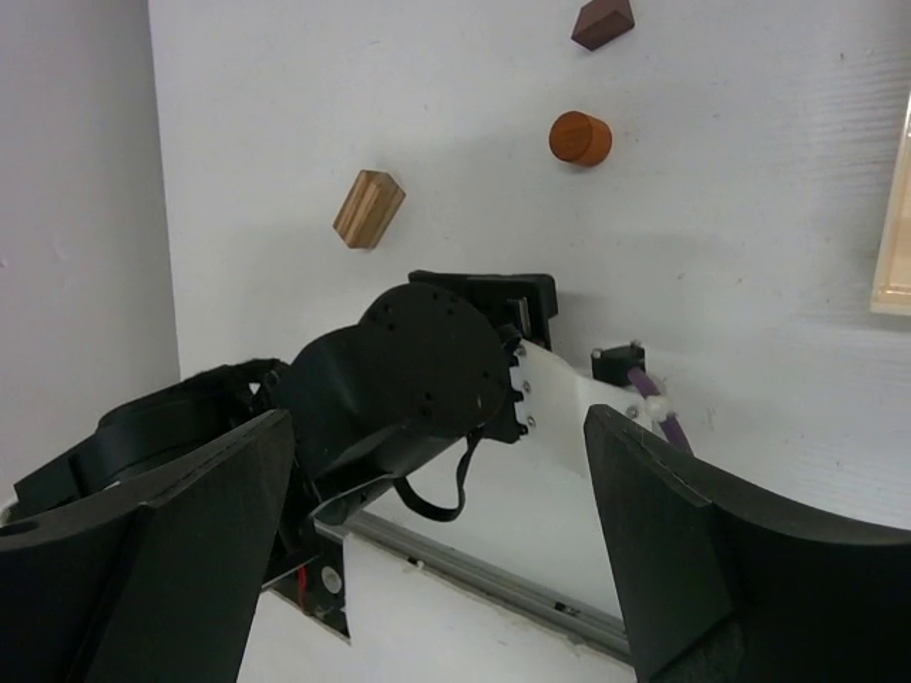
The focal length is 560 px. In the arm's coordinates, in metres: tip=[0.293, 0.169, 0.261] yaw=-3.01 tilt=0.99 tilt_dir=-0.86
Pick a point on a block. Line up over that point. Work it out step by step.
Block: at (375, 199)
Spot straight below the gripper: (706, 346)
Offset right in the picture: about -0.241 m
Offset up in the picture: about 0.106 m
Picture right, in the arm's axes = (cos(yaw), sin(yaw)) = (cos(-3.01), sin(-3.01)) = (-0.991, -0.131)
Picture up, in the arm's axes = (-sin(yaw), cos(yaw)) = (0.131, -0.991)
Move = offset right * picture right + offset up * picture up = -0.241 * (-0.991, -0.131) + 0.106 * (0.131, -0.991) = (0.253, -0.073) m
Goal = tip + move = (0.293, 0.169) + (0.253, -0.073) = (0.546, 0.096) m
Distance to move = sqrt(0.253^2 + (-0.073)^2) = 0.263 m
Lined up before moving (within 0.02 m)? 0.263 >= 0.02, so no
